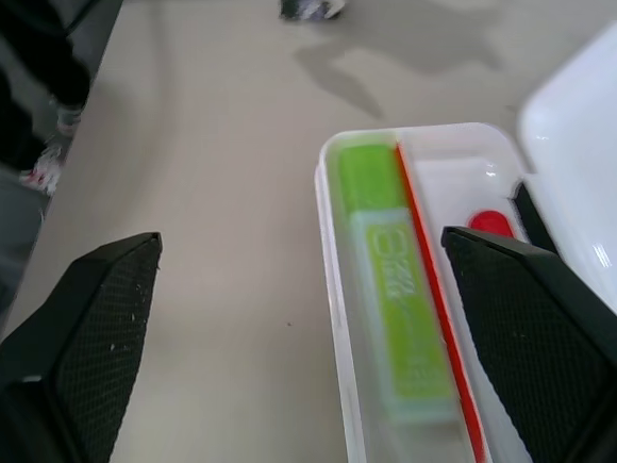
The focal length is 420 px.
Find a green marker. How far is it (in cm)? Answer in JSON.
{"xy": [415, 377], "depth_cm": 13.6}
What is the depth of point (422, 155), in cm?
18.7
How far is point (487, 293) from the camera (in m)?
0.083
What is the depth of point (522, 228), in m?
0.165
